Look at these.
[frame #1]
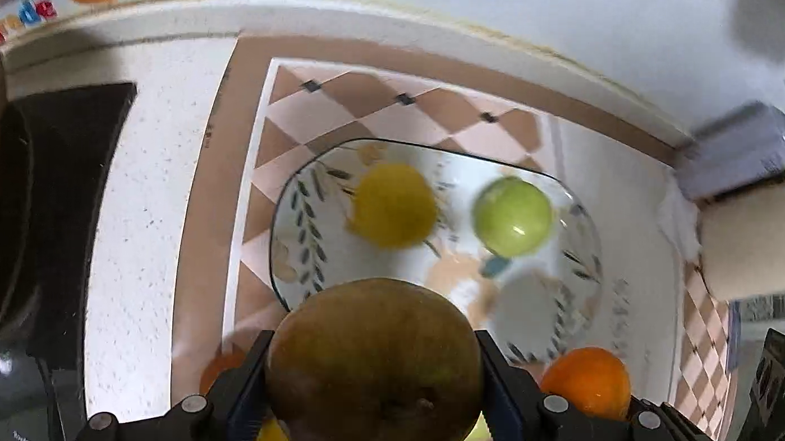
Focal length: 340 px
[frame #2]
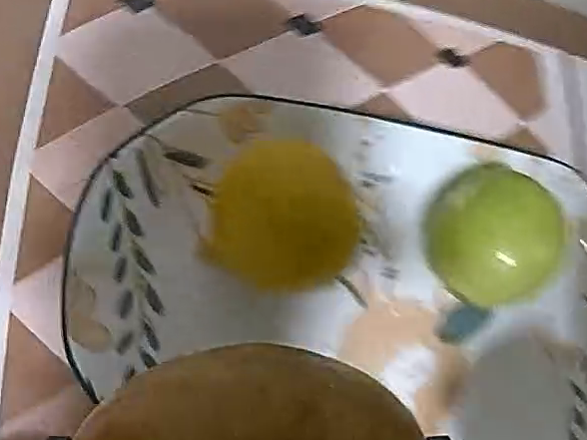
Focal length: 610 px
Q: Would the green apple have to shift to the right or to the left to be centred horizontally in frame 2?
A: left
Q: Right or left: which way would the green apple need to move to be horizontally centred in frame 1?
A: left
